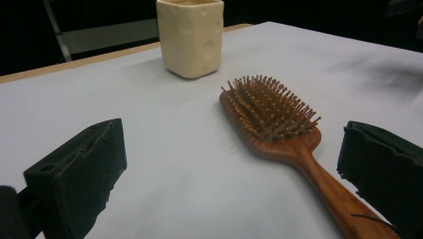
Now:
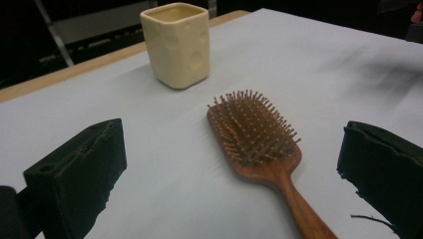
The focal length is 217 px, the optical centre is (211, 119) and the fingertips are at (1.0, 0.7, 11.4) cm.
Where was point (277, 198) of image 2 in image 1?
[298, 175]
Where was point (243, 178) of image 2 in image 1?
[261, 155]
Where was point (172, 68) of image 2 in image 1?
[184, 54]
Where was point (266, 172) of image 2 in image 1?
[286, 148]
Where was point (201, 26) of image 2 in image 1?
[215, 15]
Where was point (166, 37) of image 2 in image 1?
[181, 20]
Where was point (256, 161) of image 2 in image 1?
[276, 136]
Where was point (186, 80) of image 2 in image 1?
[197, 69]
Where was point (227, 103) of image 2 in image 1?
[242, 83]
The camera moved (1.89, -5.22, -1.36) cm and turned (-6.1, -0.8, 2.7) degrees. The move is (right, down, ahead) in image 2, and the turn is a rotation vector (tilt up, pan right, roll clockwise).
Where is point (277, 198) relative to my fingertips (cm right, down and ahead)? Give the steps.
Same point in image 1: (298, 175)
Lens distortion: small
Without the rotation = (298, 175) rotated by (6.1, 0.8, -2.7) degrees = (302, 147)
Shift in y = 147 − 198 = -51 px
Pixels from centre = 147 − 119 = 28 px
Depth = (focal length × move down − pixels from centre × move ahead) / shift = (217 × (-5.22) − 28 × (-1.36)) / (-51) = (-1132.74 − (-38.08)) / (-51) = -1094.66 / (-51) = 21.5 cm
Right of the camera = (x − centre x) × depth / focal length = (277 − 211) × 21.5 / 217 = 6.5 cm
Down from the camera = (y − centre y) × depth / focal length = (198 − 119) × 21.5 / 217 = 7.8 cm
Offset = (right, down, depth) − fingertips = (6.5, 7.8, 21.5) − (1.0, 0.7, 11.4) = (5.5, 7.1, 10.1) cm
Between the fingers? no
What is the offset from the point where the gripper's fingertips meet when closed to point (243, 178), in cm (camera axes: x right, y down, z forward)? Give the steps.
Same point in image 1: (261, 155)
Lens distortion: small
Without the rotation = (261, 155) rotated by (6.1, 0.8, -2.7) degrees = (265, 129)
Shift in y = 129 − 178 = -49 px
Pixels from centre = 129 − 119 = 10 px
Depth = (focal length × move down − pixels from centre × move ahead) / shift = (217 × (-5.22) − 10 × (-1.36)) / (-49) = (-1132.74 − (-13.6)) / (-49) = -1119.14 / (-49) = 22.8 cm
Right of the camera = (x − centre x) × depth / focal length = (243 − 211) × 22.8 / 217 = 3.4 cm
Down from the camera = (y − centre y) × depth / focal length = (178 − 119) × 22.8 / 217 = 6.2 cm
Offset = (right, down, depth) − fingertips = (3.4, 6.2, 22.8) − (1.0, 0.7, 11.4) = (2.4, 5.5, 11.4) cm
Between the fingers? no
